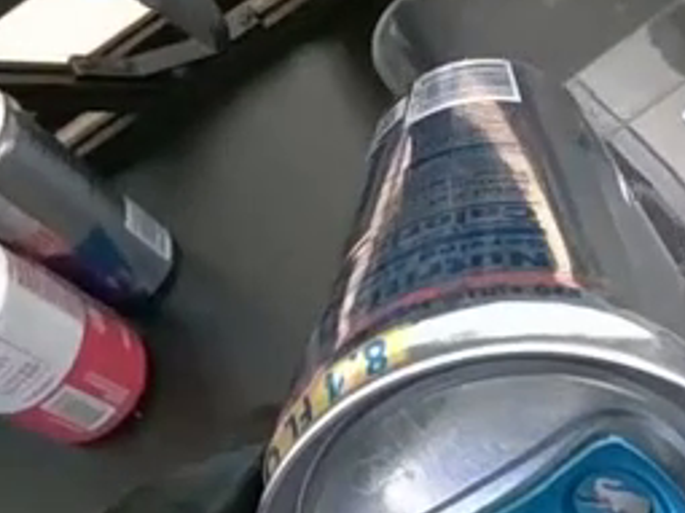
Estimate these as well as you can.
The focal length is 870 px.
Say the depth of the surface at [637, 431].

Approx. 7.1cm

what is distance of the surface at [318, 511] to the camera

Approx. 7.8cm

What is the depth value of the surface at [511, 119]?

Approx. 12.7cm

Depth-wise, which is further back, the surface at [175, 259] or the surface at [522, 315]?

The surface at [175, 259]

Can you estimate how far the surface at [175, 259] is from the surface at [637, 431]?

Approx. 43.4cm

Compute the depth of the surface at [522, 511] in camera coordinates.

Approx. 7.2cm

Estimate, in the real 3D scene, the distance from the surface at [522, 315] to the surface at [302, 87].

Approx. 45.1cm

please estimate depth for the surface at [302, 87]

Approx. 50.9cm

